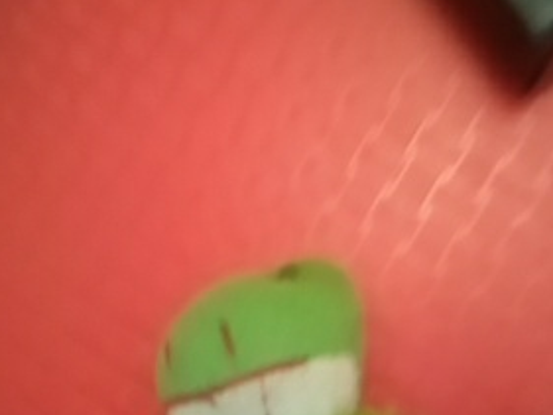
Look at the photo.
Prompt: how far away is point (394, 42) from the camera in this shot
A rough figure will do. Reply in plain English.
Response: Its depth is about 13 centimeters.

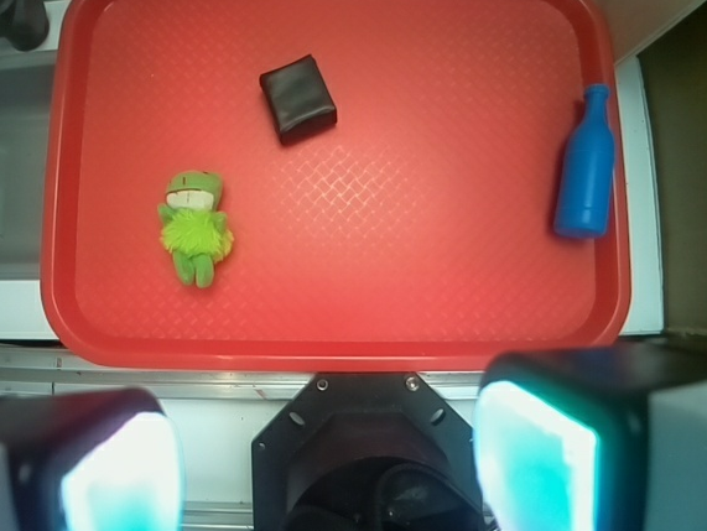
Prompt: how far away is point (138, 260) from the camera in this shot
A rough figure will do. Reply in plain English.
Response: Its depth is about 27 centimeters.

